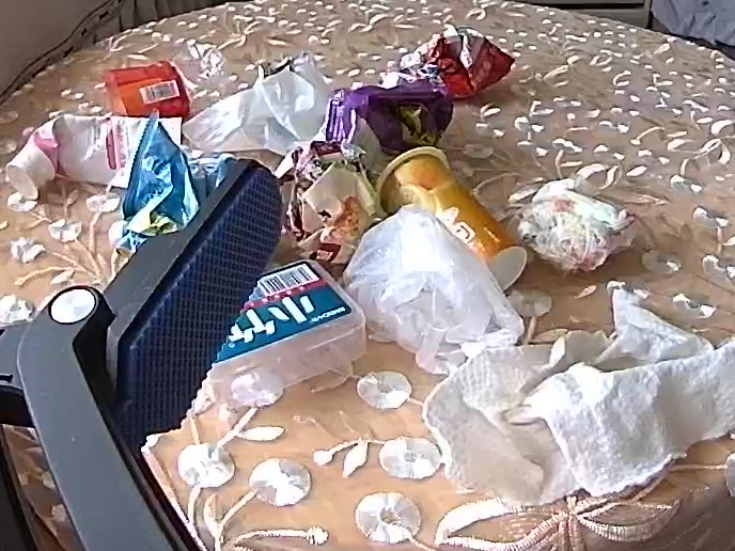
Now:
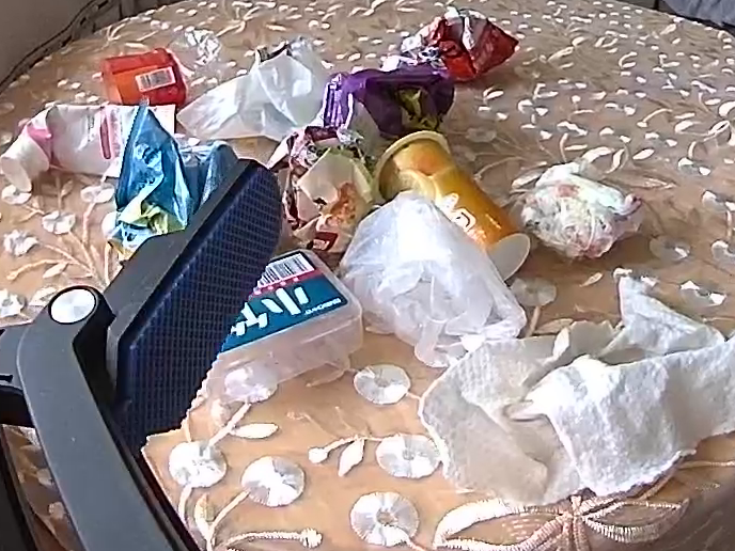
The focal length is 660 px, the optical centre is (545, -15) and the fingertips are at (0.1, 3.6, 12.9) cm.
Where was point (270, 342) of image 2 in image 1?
[277, 348]
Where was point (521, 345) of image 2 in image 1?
[519, 353]
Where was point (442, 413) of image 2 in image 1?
[445, 416]
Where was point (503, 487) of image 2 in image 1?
[501, 487]
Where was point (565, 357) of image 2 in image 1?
[561, 364]
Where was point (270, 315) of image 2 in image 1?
[277, 322]
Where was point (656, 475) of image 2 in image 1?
[648, 477]
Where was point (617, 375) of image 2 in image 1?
[611, 381]
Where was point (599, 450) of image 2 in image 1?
[594, 452]
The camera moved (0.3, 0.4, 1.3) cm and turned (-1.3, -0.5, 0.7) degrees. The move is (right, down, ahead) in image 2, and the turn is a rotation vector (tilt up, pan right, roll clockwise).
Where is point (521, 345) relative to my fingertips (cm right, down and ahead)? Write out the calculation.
In image 1: (519, 353)
Lens distortion: too large to triangulate
Estimated depth ≈ 24.0 cm
Right of the camera ≈ -0.9 cm
Down from the camera ≈ 14.7 cm
Offset = (right, down, depth) − fingertips = (-0.9, 14.7, 24.0) − (0.1, 3.6, 12.9) = (-1.0, 11.1, 11.1) cm
Between the fingers? no
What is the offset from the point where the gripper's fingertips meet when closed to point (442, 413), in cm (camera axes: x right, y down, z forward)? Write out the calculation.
In image 1: (445, 416)
Lens distortion: too large to triangulate
Estimated depth ≈ 18.9 cm
Right of the camera ≈ -3.5 cm
Down from the camera ≈ 14.7 cm
Offset = (right, down, depth) − fingertips = (-3.5, 14.7, 18.9) − (0.1, 3.6, 12.9) = (-3.6, 11.1, 6.0) cm
Between the fingers? no
